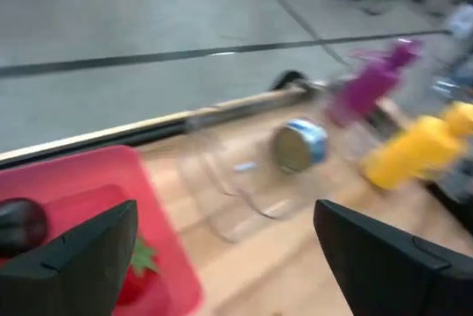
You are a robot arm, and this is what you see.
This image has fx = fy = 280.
Prompt: Estimate how far from the lens the dark plum seen at <14, 225> is.
Response: The camera is 25.7 cm from the dark plum seen at <14, 225>.

Prompt: In this image, is the small blue tin seen at <299, 146> narrower than 5 cm?
Response: No

Prompt: Would you mind estimating how wide the purple bottle seen at <371, 79> is?
Response: Probably around 6.8 cm.

Prompt: Find which of the red tray seen at <170, 263> and the yellow bottle seen at <415, 151> lies farther from the camera.
Response: The yellow bottle lies farther out.

Prompt: Which is nearer to us in this shot, the small blue tin seen at <299, 146> or the purple bottle seen at <371, 79>?
Response: The small blue tin, by the look of it.

